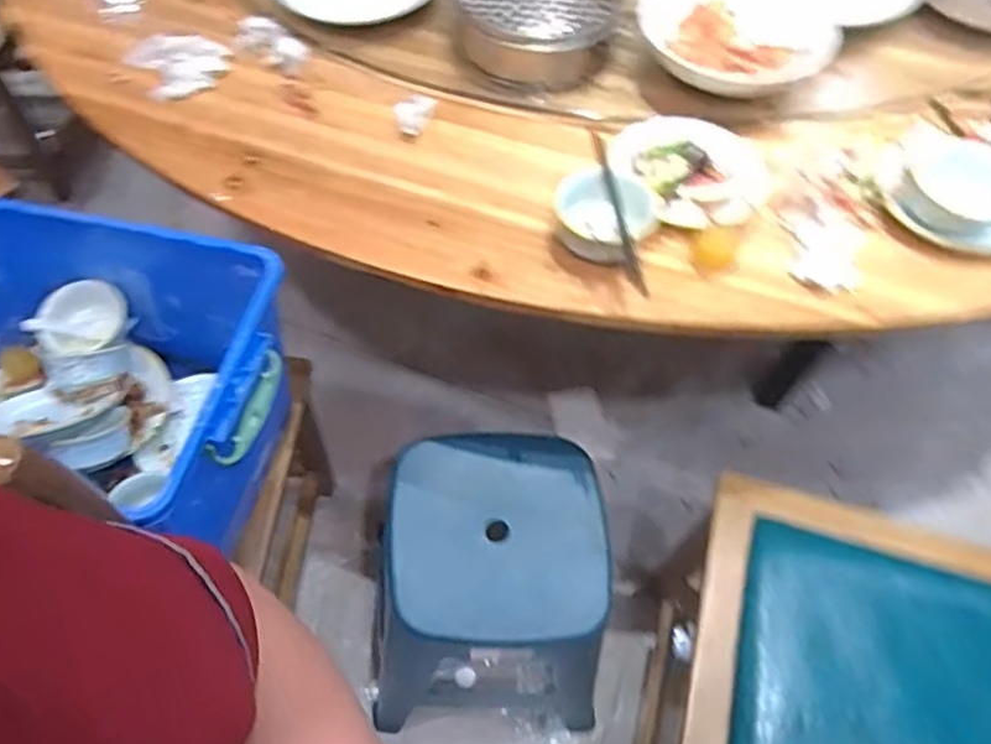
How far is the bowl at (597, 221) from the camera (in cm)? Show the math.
Edges: (552, 215), (657, 215)
True size ~ 11.9 cm
Size in pixels = 657 - 552 = 105 px
Focal length ~ 760 px
Distance from the camera = focal length * true size / size in pixels = 760 * 11.9 / 105 = 86.1 cm
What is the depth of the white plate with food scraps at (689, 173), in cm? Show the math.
Edges: (613, 166), (766, 168)
True size ~ 18.1 cm
Size in pixels = sqrt((766 - 613)**2 + (168 - 166)**2) = 153 px
Distance from the camera = focal length * true size / size in pixels = 760 * 18.1 / 153 = 89.9 cm
